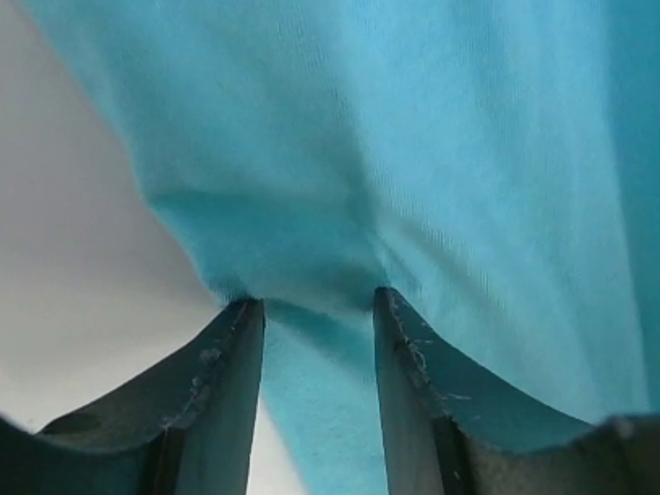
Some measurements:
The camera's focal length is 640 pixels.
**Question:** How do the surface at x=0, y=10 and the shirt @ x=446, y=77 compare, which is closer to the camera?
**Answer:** surface at x=0, y=10

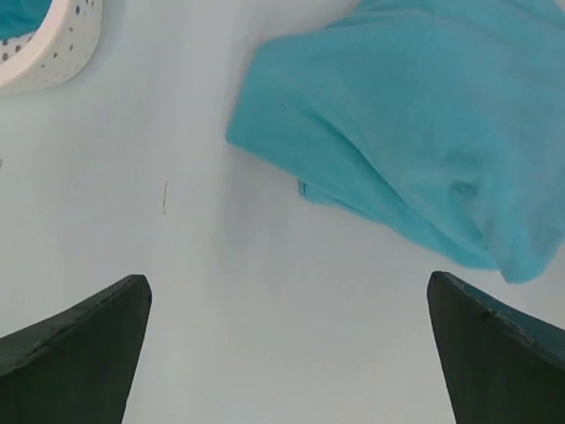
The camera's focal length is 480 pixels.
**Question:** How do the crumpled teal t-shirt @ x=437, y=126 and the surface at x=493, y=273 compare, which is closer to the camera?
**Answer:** crumpled teal t-shirt @ x=437, y=126

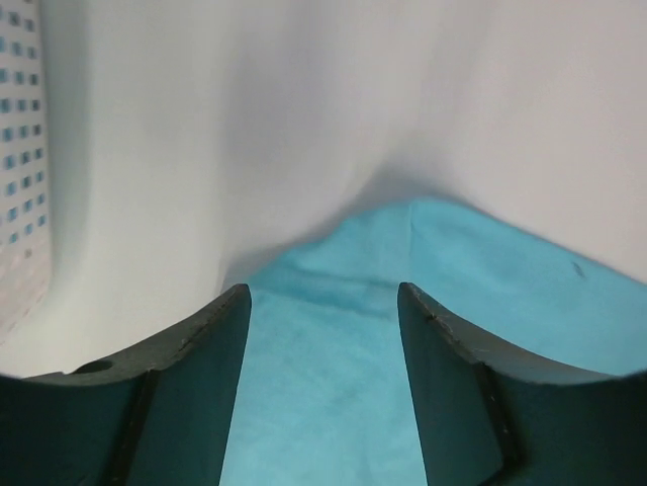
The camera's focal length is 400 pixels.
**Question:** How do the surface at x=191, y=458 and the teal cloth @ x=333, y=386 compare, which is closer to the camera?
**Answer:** surface at x=191, y=458

